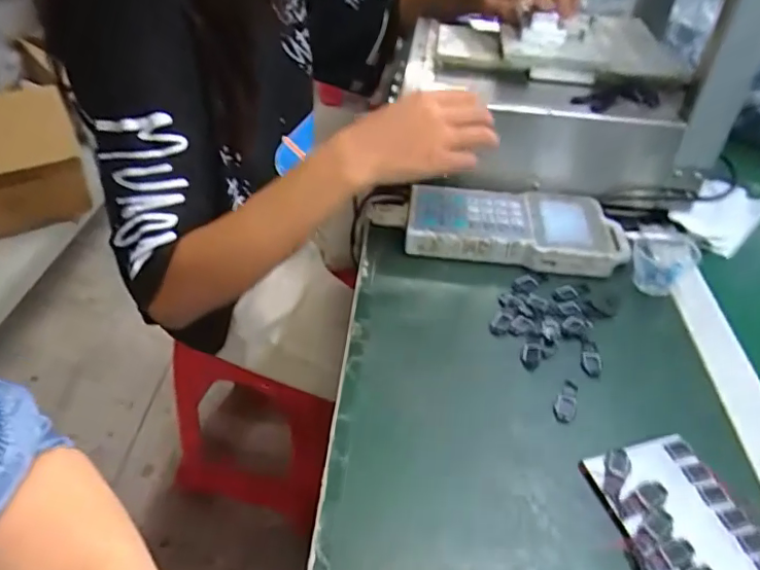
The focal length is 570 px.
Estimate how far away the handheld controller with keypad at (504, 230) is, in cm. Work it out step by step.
Endpoints: (406, 222), (629, 243)
Real size ≈ 23.3 cm
Apparent size = √((629 - 406)² + (243 - 222)²) = 224 px
Distance from the camera = focal length · real size / apparent size = 570 · 23.3 / 224 = 59.3 cm
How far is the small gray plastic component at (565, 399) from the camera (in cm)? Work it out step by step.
Endpoints: (573, 382), (559, 422)
Real size ≈ 3.3 cm
Apparent size = √((573 - 559)² + (422 - 382)²) = 42 px
Distance from the camera = focal length · real size / apparent size = 570 · 3.3 / 42 = 44.8 cm
